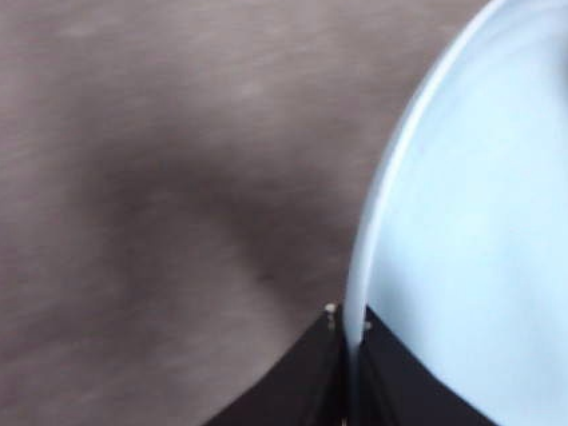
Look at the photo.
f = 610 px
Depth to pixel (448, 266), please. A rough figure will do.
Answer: Looks like 15 cm.
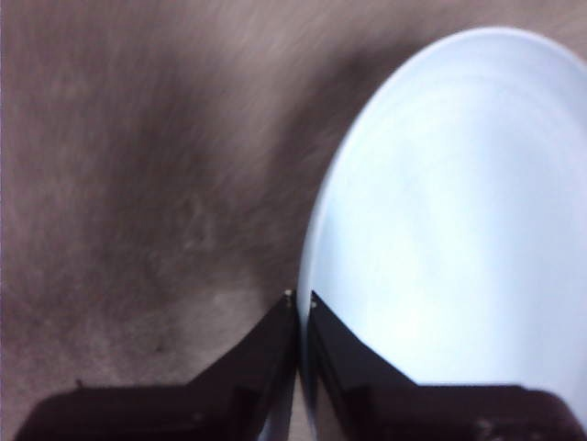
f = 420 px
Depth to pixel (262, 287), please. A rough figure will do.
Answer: Looks like 17 cm.
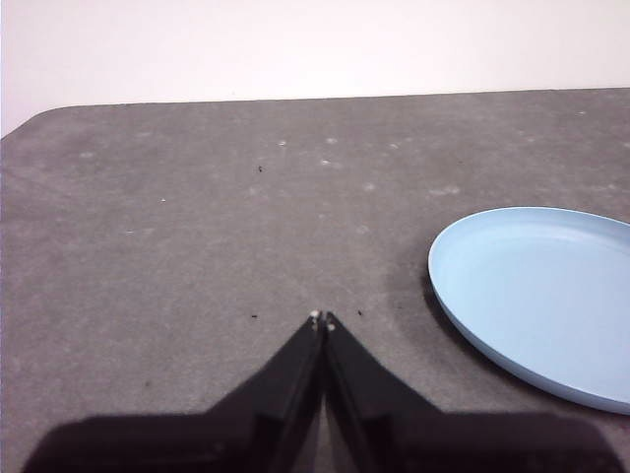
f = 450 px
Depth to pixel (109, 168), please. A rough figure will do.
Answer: Looks like 51 cm.
